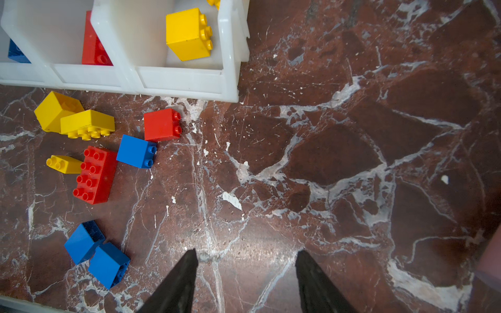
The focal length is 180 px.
Reading the image from right to left, which do you come to first, the square yellow brick @ (x=188, y=30) or the small yellow brick @ (x=89, y=124)?
Options: the small yellow brick | the square yellow brick
Answer: the square yellow brick
In a coordinate system for this image where y increases upward, would the square yellow brick @ (x=188, y=30) get a lower y value than the small yellow brick @ (x=89, y=124)?
Options: yes | no
Answer: no
With x increasing rightward in the image, would sorting the list [the small yellow brick @ (x=89, y=124), the square yellow brick @ (x=188, y=30)] by descending x leave it unchanged?
Options: no | yes
Answer: no
